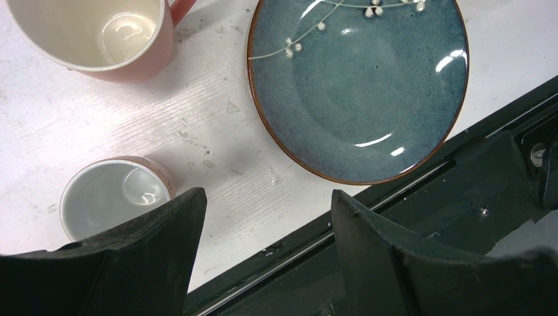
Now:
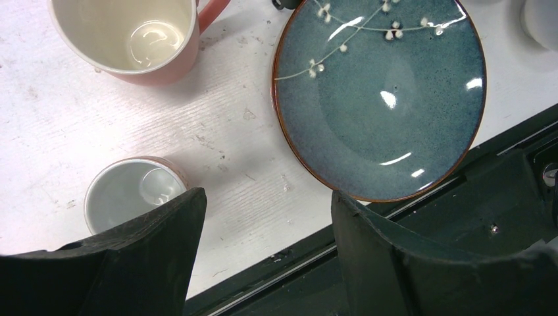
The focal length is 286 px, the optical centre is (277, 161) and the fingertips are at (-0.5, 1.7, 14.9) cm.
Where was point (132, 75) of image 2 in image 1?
[105, 72]
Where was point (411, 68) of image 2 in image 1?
[392, 46]
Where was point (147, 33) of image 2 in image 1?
[120, 27]
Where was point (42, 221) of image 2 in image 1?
[23, 227]
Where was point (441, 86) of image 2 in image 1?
[423, 65]
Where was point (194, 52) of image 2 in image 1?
[169, 44]
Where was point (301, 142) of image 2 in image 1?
[278, 124]
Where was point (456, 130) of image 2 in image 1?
[439, 110]
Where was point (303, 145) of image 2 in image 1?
[280, 128]
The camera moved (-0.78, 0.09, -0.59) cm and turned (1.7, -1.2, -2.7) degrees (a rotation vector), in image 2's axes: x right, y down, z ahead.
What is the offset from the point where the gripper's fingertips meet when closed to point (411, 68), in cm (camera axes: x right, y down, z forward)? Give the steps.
In image 1: (392, 46)
Lens distortion: small
With the camera's turn undone = (392, 46) rotated by (-1.7, 1.2, 2.7) degrees = (403, 60)
Shift in x = 403 - 411 = -8 px, too small to triangulate
Depth ≈ 28.0 cm
Right of the camera ≈ 13.3 cm
Down from the camera ≈ -9.2 cm
Offset = (right, down, depth) - fingertips = (13.3, -9.2, 28.0) - (-0.5, 1.7, 14.9) = (13.8, -10.9, 13.1) cm
Is that point where the fingertips would close? no
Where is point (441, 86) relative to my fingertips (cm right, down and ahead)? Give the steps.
In image 1: (423, 65)
Lens distortion: small
With the camera's turn undone = (423, 65) rotated by (-1.7, 1.2, 2.7) degrees = (433, 80)
Shift in x = 433 - 441 = -8 px, too small to triangulate
Depth ≈ 28.4 cm
Right of the camera ≈ 16.5 cm
Down from the camera ≈ -7.5 cm
Offset = (right, down, depth) - fingertips = (16.5, -7.5, 28.4) - (-0.5, 1.7, 14.9) = (17.0, -9.2, 13.5) cm
Is that point where the fingertips would close? no
